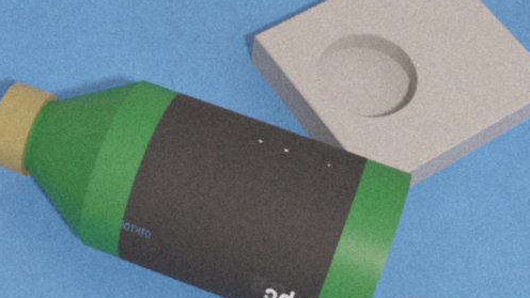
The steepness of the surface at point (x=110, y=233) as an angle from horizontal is 74°.
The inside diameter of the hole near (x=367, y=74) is 38 mm.
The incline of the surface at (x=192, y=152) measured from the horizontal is 4°.
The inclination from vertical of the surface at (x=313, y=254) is 53°.
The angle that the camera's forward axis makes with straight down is 31°.
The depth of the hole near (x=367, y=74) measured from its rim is 9 mm.
